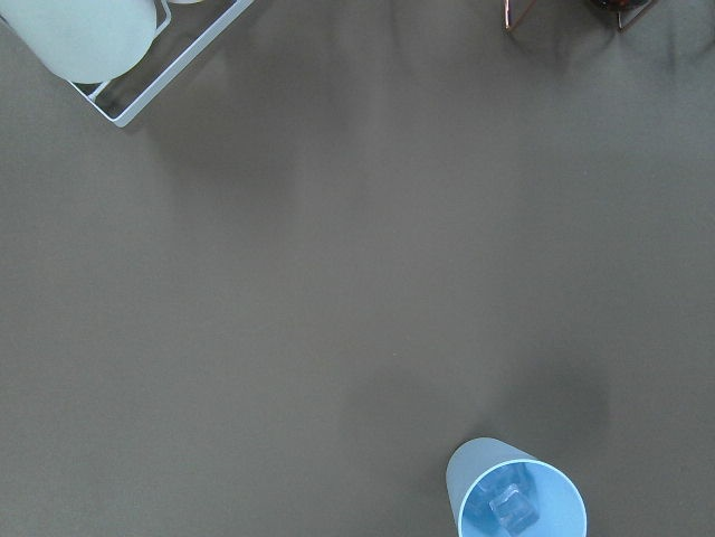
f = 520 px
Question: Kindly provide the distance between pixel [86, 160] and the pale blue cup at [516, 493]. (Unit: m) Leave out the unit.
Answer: 0.394

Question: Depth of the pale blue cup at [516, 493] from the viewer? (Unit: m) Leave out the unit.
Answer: 0.364

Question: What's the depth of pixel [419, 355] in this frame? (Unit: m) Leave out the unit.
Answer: 0.389

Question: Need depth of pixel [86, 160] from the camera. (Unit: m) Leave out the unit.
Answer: 0.385

